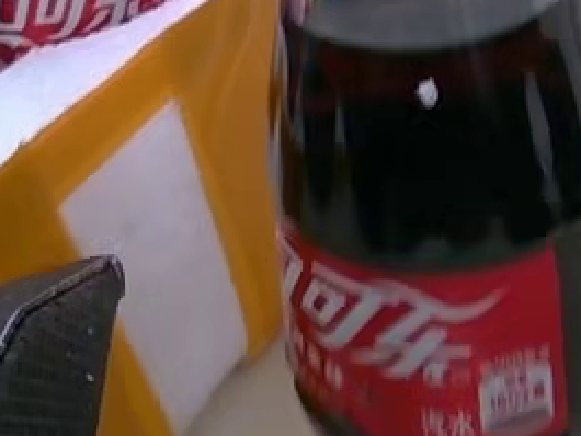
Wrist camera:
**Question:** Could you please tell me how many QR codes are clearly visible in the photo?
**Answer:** Just one

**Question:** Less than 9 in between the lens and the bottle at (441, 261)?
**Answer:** yep

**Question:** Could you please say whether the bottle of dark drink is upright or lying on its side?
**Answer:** It is upright

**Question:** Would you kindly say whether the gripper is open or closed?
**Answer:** Only a dark part at the left edge is in view, so I can't tell whether the gripper is open or closed.

